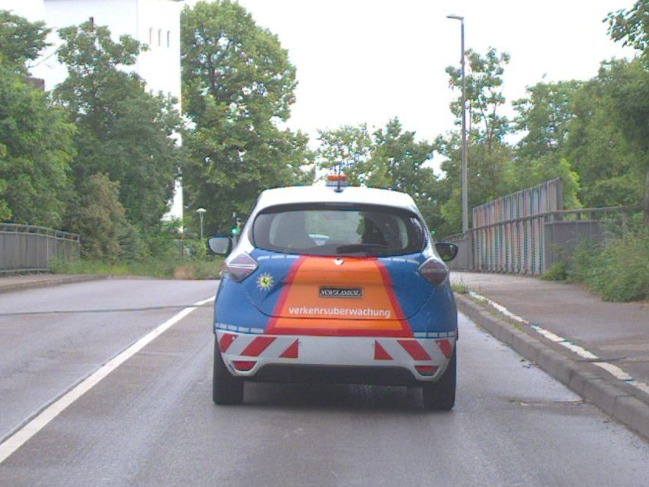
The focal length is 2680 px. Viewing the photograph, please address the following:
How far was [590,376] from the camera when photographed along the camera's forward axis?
21.6 meters

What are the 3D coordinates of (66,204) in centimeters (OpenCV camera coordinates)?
(-683, -103, 7126)

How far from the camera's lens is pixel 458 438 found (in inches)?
671

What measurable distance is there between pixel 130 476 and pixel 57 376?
7.19 meters

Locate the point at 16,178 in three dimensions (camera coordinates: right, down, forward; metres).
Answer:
(-7.52, -1.59, 65.61)

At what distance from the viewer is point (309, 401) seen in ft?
63.0

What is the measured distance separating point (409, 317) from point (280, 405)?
3.43 feet

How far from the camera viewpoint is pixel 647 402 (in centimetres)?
1808

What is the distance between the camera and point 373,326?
1771cm

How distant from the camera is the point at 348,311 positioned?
17639mm

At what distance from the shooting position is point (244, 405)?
58.7ft

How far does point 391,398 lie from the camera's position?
697 inches

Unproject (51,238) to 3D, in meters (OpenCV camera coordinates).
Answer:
(-6.63, -0.13, 65.04)

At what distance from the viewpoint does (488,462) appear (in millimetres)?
15193
